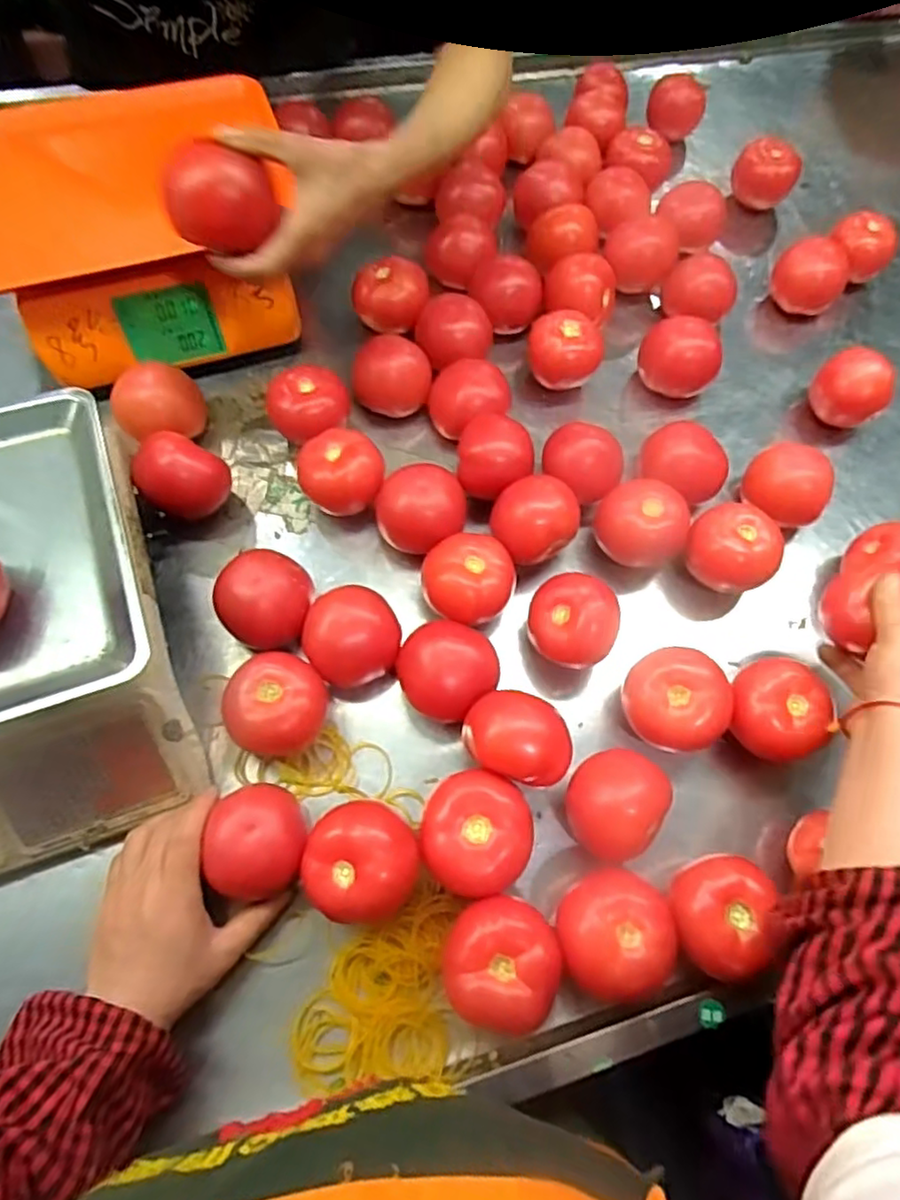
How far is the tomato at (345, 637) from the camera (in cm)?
51.1
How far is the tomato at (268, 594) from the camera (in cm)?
52.1
